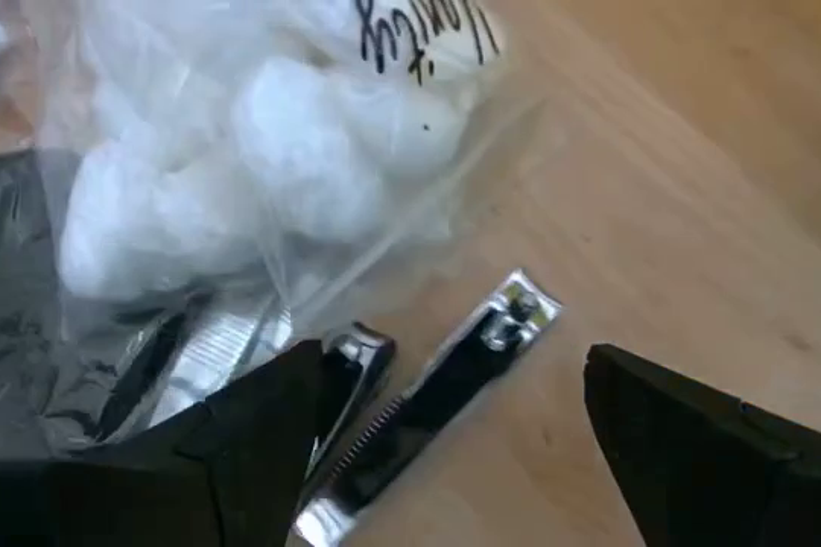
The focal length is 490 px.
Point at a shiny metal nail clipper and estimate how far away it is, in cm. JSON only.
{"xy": [437, 397], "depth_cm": 11.6}
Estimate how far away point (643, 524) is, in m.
0.084
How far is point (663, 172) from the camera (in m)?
0.125
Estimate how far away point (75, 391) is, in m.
0.115
